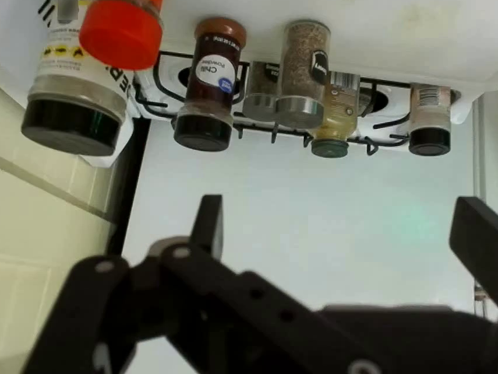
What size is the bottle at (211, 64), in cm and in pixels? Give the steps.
True size ≈ 12.1 cm
Edges: (198, 150), (220, 16)
Apparent size = √((220 - 198)² + (150 - 16)²) = 136 px
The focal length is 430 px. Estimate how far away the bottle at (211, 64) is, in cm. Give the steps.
Distance from the camera = focal length · true size / apparent size = 430 · 12.1 / 136 = 38.3 cm
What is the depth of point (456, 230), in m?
0.157
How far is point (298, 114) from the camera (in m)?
0.361
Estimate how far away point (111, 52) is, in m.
0.282
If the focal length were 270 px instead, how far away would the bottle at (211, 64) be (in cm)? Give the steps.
Distance from the camera = focal length · true size / apparent size = 270 · 12.1 / 136 = 24.0 cm
